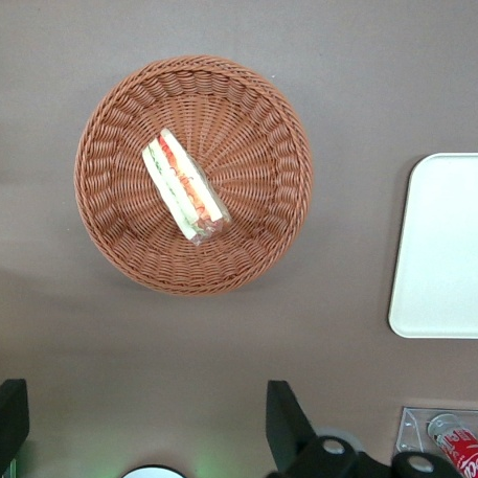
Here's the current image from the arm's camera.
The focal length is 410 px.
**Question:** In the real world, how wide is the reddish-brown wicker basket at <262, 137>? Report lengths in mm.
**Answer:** 290 mm

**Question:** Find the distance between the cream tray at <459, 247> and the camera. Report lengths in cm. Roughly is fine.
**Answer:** 56 cm

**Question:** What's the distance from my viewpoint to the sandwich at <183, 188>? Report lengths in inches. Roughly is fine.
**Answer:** 18 in

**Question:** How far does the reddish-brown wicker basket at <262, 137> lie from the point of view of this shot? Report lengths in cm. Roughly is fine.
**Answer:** 52 cm

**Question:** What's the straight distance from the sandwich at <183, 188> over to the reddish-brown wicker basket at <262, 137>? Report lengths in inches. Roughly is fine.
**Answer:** 6 in

